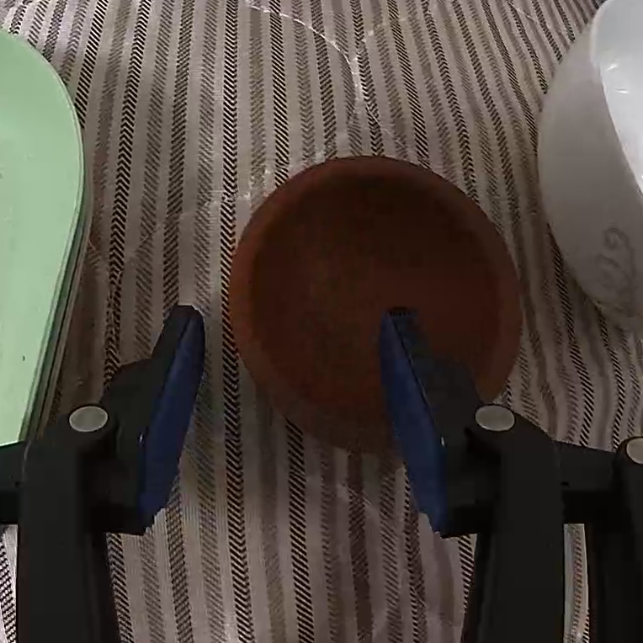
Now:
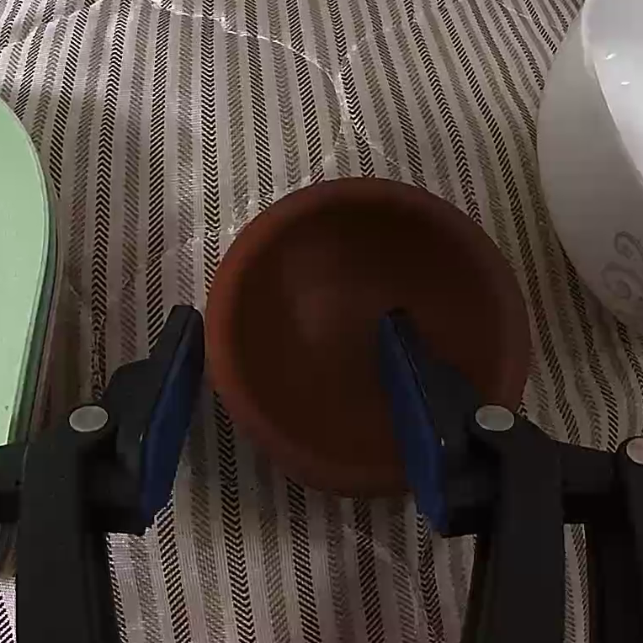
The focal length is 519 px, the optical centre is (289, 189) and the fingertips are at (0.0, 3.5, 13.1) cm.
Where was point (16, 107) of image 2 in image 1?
[50, 63]
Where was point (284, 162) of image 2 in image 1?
[300, 136]
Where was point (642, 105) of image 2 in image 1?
[638, 114]
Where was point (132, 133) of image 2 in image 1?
[155, 96]
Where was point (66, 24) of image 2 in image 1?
out of view
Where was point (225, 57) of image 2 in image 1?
[248, 31]
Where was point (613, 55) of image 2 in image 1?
[616, 66]
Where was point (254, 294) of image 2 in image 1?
[269, 259]
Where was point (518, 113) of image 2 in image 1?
[520, 109]
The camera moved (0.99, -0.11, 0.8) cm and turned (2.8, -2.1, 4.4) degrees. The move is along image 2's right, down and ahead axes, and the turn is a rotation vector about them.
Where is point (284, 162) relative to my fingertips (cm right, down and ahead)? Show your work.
Match in image 1: (300, 136)
Lens distortion: small
Without the rotation = (300, 136) rotated by (-2.8, 2.1, -4.4) degrees = (316, 160)
Parallax in x = 316 − 284 = 32 px
Pixels from centre = 316 − 289 = 27 px
Depth = (focal length × move right − pixels from centre × move ahead) / parallax = (519 × 0.99 − 27 × 0.8) / 32 = (513.81 − 21.6) / 32 = 492.21 / 32 = 15.4 cm
Right of the camera = (x − centre x) × depth / focal length = (284 − 289) × 15.4 / 519 = -0.1 cm
Down from the camera = (y − centre y) × depth / focal length = (162 − 189) × 15.4 / 519 = -0.8 cm
Offset = (right, down, depth) − fingertips = (-0.1, -0.8, 15.4) − (0.0, 3.5, 13.1) = (-0.1, -4.3, 2.3) cm
Between the fingers? no
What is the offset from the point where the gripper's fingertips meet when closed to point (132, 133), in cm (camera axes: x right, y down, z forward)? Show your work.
Match in image 1: (155, 96)
Lens distortion: small
Without the rotation = (155, 96) rotated by (-2.8, 2.1, -4.4) degrees = (170, 132)
Parallax in x = 170 − 132 = 38 px
Pixels from centre = 170 − 289 = -119 px
Depth = (focal length × move right − pixels from centre × move ahead) / parallax = (519 × 0.99 − (-119) × 0.8) / 38 = (513.81 − (-95.2)) / 38 = 609.01 / 38 = 16.0 cm
Right of the camera ≈ -5.0 cm
Down from the camera ≈ -1.8 cm
Offset = (right, down, depth) − fingertips = (-5.0, -1.8, 16.0) − (0.0, 3.5, 13.1) = (-5.0, -5.3, 2.9) cm
Between the fingers? no
